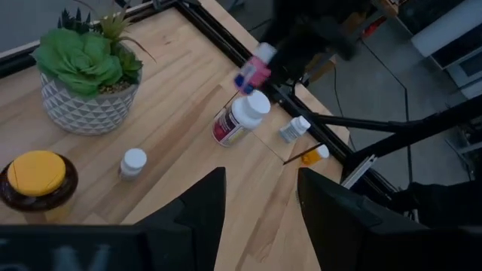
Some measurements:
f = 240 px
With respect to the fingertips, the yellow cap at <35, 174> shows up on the left side of the frame.
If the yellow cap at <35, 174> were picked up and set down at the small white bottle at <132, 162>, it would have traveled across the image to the right.
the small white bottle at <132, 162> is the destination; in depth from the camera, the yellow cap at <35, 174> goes farther
